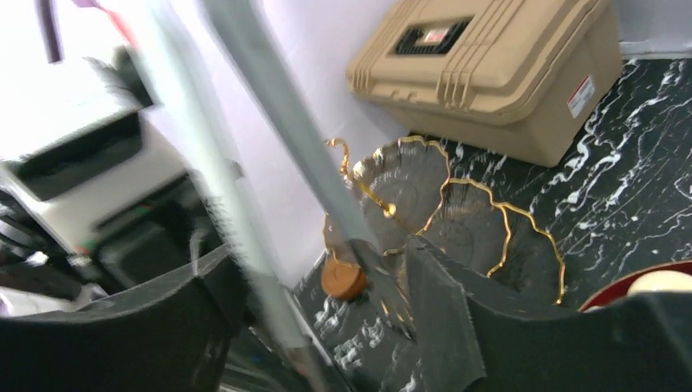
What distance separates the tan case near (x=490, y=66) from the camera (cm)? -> 44.6 centimeters
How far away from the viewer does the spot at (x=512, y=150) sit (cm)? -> 58.6 centimeters
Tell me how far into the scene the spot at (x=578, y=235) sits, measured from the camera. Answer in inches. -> 19.0 inches
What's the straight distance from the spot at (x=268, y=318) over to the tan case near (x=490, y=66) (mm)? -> 427 millimeters
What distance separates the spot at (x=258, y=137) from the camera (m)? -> 0.751 meters
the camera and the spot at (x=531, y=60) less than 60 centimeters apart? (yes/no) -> yes
